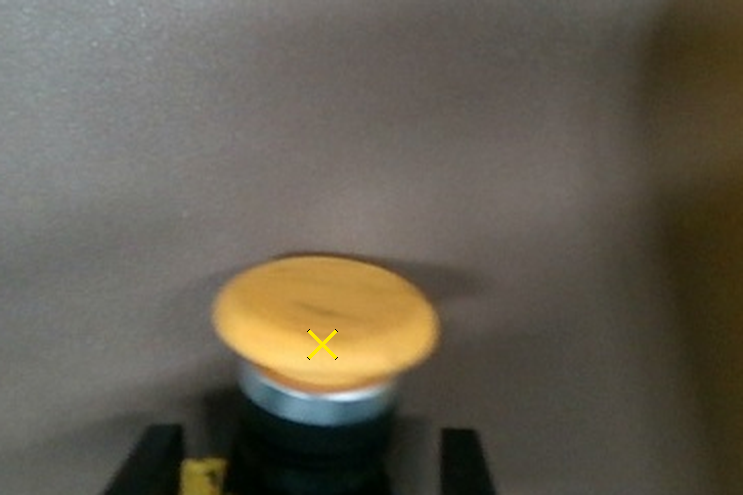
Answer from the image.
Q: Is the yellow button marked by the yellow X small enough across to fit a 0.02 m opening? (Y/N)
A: N
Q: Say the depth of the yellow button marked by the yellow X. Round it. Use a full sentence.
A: The scene depth at the yellow button marked by the yellow X is 0.13 m.
